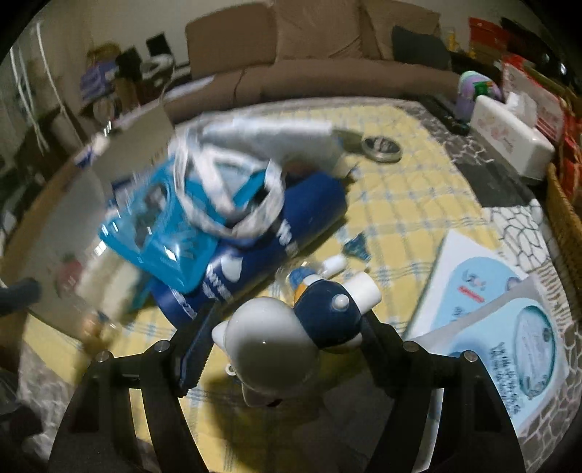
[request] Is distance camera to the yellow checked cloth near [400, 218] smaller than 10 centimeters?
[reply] nope
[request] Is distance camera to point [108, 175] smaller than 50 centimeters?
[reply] yep
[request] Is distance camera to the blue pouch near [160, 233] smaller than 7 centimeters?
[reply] nope
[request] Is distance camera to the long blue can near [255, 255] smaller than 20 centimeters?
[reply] yep
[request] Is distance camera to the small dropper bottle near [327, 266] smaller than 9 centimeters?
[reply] nope
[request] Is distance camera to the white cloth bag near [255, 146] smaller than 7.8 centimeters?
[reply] nope
